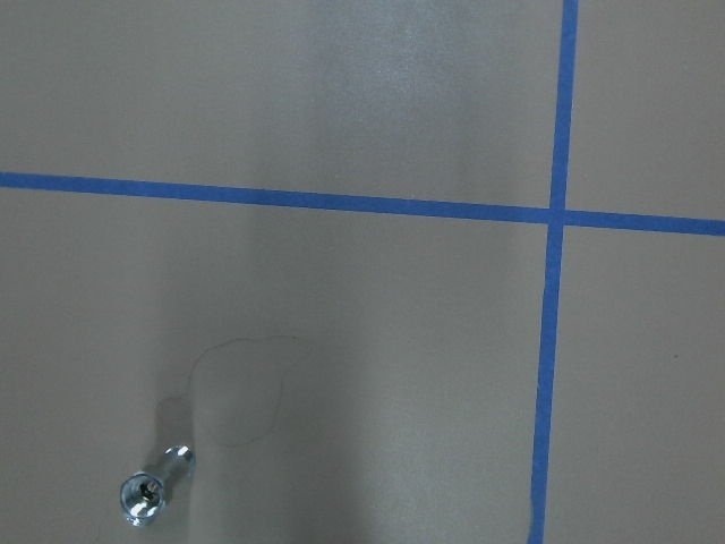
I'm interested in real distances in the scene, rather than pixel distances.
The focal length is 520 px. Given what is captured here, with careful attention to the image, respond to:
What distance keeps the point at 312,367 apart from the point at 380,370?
1.75 inches

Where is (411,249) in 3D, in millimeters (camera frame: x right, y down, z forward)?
(32, -13, 341)

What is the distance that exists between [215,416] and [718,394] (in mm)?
327

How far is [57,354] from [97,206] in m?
0.10

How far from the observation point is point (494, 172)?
1.118 feet

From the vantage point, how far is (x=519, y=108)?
34.1 centimetres

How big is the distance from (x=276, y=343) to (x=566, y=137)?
0.762 ft

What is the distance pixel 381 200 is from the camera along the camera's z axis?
34.2 centimetres

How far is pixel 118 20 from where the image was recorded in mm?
345

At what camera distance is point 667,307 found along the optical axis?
338 mm

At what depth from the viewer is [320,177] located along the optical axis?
0.34 metres

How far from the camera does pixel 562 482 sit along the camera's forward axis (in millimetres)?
337

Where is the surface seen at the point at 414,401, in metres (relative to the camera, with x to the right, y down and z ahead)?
(0.033, 0.086, 0.340)

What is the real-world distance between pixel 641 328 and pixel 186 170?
314 mm

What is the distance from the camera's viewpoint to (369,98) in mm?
343

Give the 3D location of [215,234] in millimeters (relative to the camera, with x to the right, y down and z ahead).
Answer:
(-96, -23, 343)

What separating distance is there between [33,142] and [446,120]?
27.3cm

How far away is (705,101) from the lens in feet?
1.11
